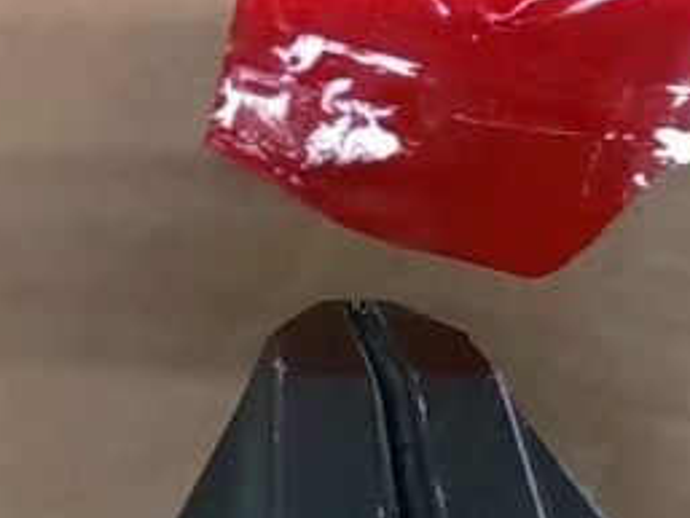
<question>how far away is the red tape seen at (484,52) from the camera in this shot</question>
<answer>It's roughly 94 mm from the lens.</answer>
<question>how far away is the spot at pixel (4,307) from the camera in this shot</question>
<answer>It's roughly 101 mm from the lens.</answer>
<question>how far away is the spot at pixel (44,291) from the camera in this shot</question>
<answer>It's roughly 102 mm from the lens.</answer>
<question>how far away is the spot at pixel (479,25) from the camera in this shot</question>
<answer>It's roughly 94 mm from the lens.</answer>
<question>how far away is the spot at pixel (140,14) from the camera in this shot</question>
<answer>It's roughly 100 mm from the lens.</answer>
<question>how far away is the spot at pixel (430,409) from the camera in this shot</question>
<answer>It's roughly 75 mm from the lens.</answer>
